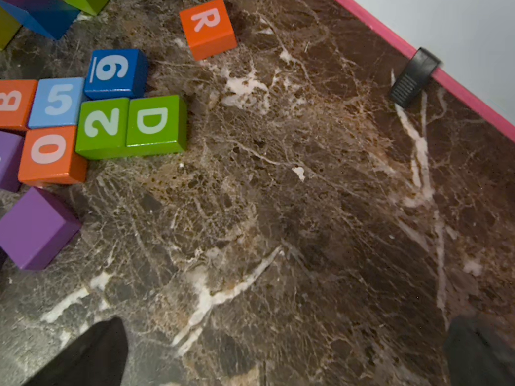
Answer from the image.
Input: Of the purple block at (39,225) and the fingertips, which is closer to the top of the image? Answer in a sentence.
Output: The purple block at (39,225) is nearer the top of the image than the fingertips.
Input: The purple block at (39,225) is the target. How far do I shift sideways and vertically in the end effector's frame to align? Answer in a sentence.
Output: The alignment correction needed for the purple block at (39,225) in gripper coordinates is 12.8 centimeters to the left and 2.4 centimeters down.
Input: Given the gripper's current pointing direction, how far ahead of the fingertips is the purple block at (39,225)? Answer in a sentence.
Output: Depth-wise, along the approach, the purple block at (39,225) lies in front of the fingers by 7.7 centimeters.
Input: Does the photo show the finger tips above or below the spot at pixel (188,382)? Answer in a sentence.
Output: In the photo, the finger tips are above the spot at pixel (188,382).
